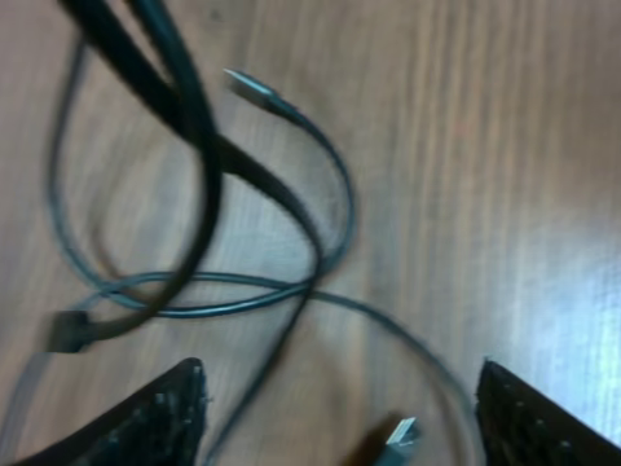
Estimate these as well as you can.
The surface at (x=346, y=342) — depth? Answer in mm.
about 194 mm

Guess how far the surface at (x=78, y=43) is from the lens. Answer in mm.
about 236 mm

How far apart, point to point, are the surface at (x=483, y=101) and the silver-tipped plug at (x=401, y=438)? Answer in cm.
about 16.4 cm

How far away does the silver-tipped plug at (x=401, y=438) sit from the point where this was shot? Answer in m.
about 0.184 m

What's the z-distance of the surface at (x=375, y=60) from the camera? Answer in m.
about 0.212 m

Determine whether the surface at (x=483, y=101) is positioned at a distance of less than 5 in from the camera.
no

